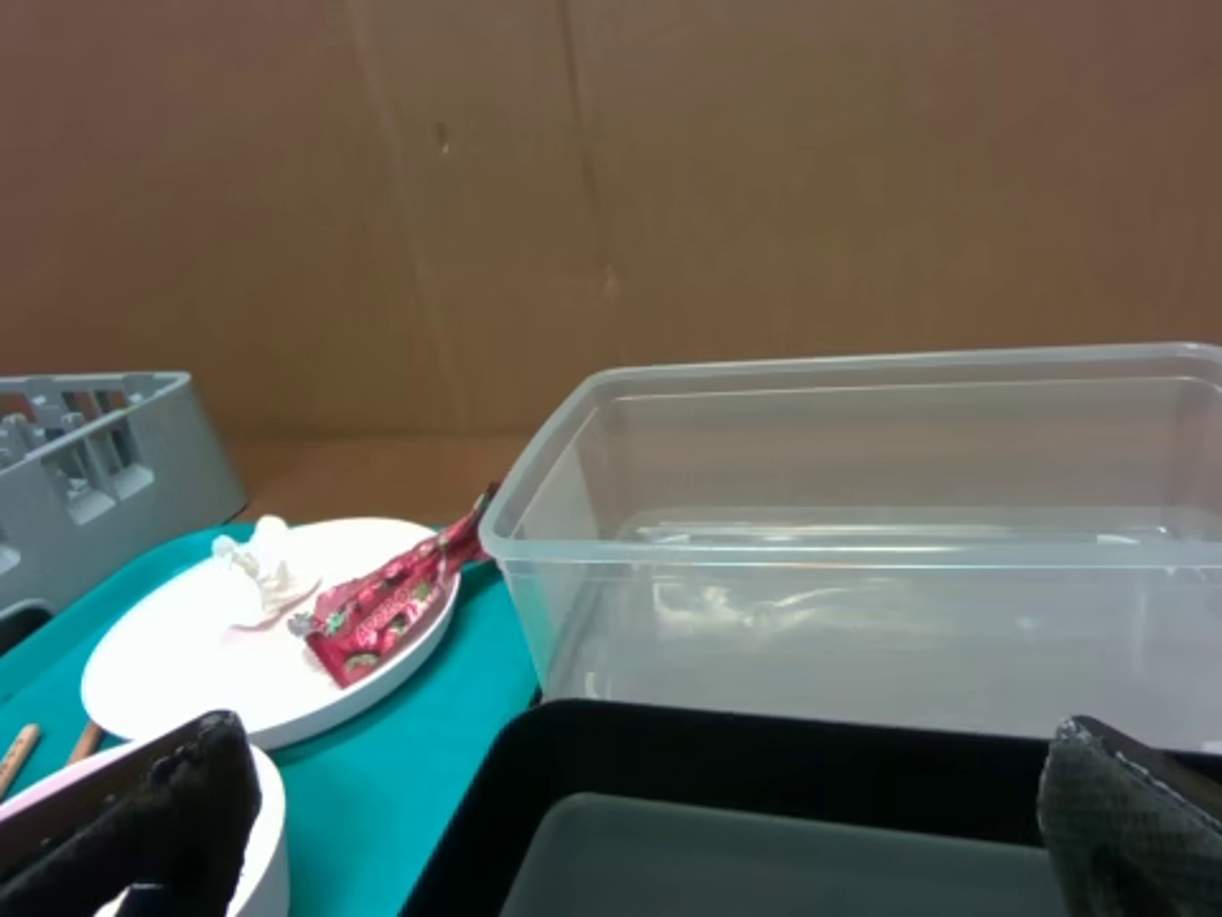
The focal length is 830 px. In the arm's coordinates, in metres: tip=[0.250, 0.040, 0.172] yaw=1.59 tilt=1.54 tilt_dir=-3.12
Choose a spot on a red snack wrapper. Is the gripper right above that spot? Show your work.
Red snack wrapper: at (378, 610)
Spot straight below the gripper: below the image
Error right in the image ≈ -0.154 m
Error up in the image ≈ 0.262 m
Image right, in the arm's axes = (cos(yaw), sin(yaw)) = (cos(1.59), sin(1.59)) = (-0.019, 1.000)
Image up, in the arm's axes = (-sin(yaw), cos(yaw)) = (-1.000, -0.019)
Move = error right · image right + error up · image up = -0.154 · (-0.019, 1.000) + 0.262 · (-1.000, -0.019) = (-0.259, -0.159) m
New position = tip + move = (0.250, 0.040) + (-0.259, -0.159) = (-0.009, -0.119) m
Distance to move = √((-0.259)² + (-0.159)²) = 0.304 m
Lined up (within 0.02 m)? 0.304 ≥ 0.02, so no
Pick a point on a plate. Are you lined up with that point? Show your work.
Plate: at (179, 663)
Spot straight below the gripper: below the image
Error right in the image ≈ -0.268 m
Error up in the image ≈ 0.264 m
Image right, in the arm's axes = (cos(yaw), sin(yaw)) = (cos(1.59), sin(1.59)) = (-0.019, 1.000)
Image up, in the arm's axes = (-sin(yaw), cos(yaw)) = (-1.000, -0.019)
Move = error right · image right + error up · image up = -0.268 · (-0.019, 1.000) + 0.264 · (-1.000, -0.019) = (-0.259, -0.273) m
New position = tip + move = (0.250, 0.040) + (-0.259, -0.273) = (-0.009, -0.233) m
Distance to move = √((-0.259)² + (-0.273)²) = 0.376 m
Lined up (within 0.02 m)? 0.376 ≥ 0.02, so no
